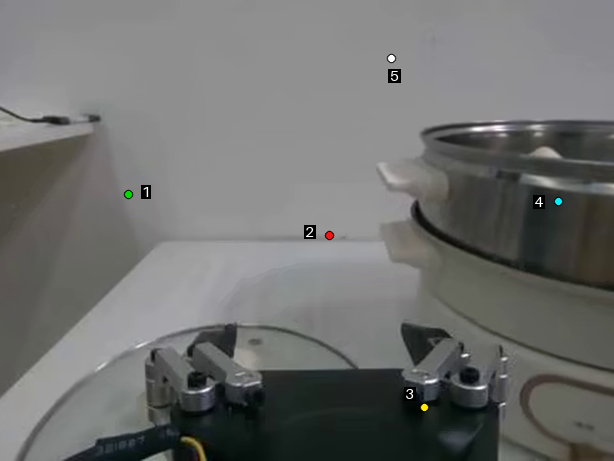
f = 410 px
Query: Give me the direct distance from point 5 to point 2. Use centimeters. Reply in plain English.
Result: approx 30.3 centimeters
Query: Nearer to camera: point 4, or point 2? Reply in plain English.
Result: Going with point 4.
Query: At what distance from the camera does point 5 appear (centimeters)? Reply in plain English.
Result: It's about 62.7 centimeters away.
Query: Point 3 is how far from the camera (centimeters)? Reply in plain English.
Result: I'd say 15.0 centimeters.
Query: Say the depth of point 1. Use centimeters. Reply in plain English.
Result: 71.7 centimeters from the camera.
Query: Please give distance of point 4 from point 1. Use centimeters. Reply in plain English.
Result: Around 66.6 centimeters, point to point.
